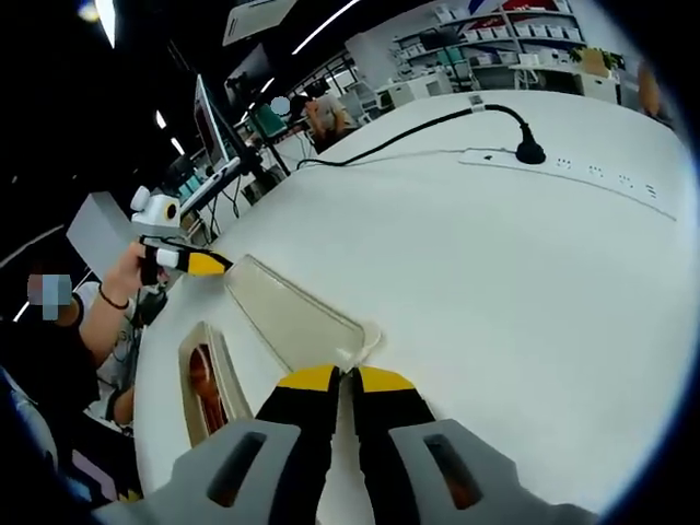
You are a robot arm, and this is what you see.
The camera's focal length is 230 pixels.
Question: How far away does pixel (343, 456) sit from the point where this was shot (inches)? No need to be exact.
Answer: 3 inches

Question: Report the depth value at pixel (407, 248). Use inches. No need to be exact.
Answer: 7 inches

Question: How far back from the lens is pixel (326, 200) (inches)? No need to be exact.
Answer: 13 inches

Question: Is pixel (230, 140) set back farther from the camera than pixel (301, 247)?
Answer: Yes

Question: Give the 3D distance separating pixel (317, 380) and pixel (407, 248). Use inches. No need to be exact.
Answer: 5 inches

